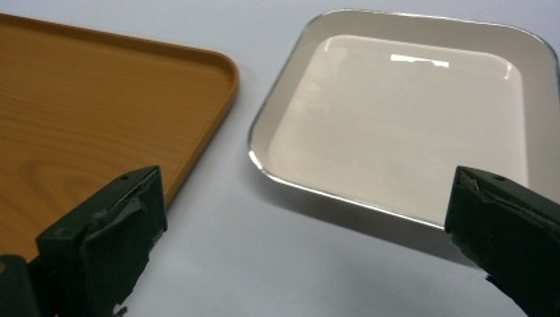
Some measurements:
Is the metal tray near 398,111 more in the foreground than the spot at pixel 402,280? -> no
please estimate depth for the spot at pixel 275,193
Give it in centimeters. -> The depth is 15.8 centimeters.
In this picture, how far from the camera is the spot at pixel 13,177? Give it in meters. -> About 0.182 meters from the camera.
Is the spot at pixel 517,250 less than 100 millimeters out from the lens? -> yes
